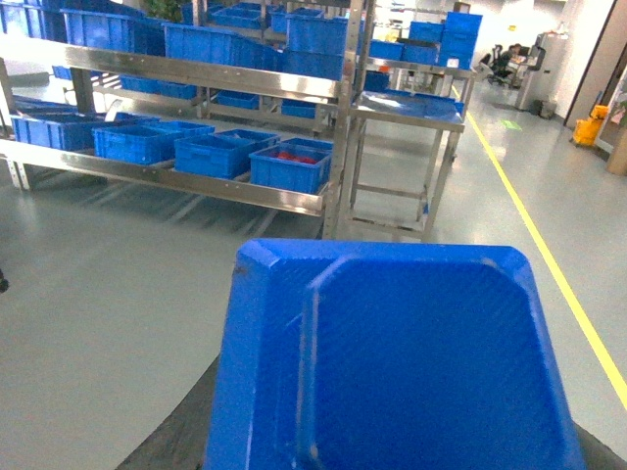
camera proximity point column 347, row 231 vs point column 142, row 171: Point column 142, row 171.
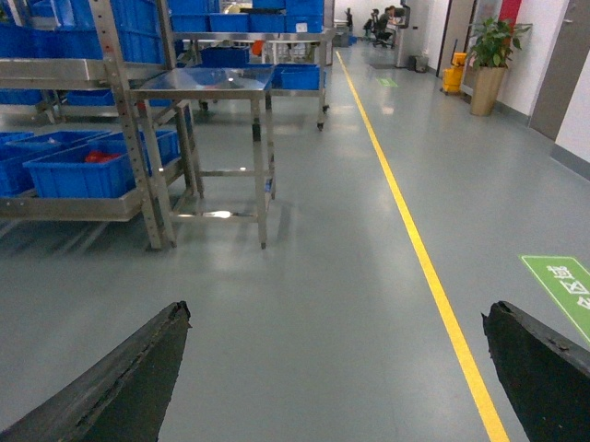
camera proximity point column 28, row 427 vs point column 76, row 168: Point column 28, row 427.
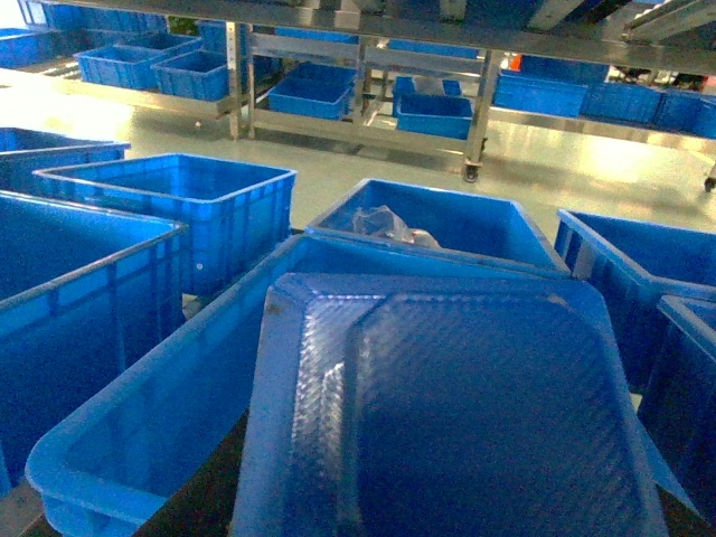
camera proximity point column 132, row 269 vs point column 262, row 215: Point column 132, row 269.
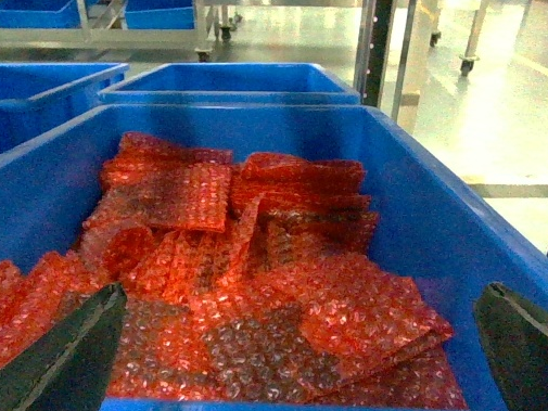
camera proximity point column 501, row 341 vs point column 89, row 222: Point column 501, row 341.
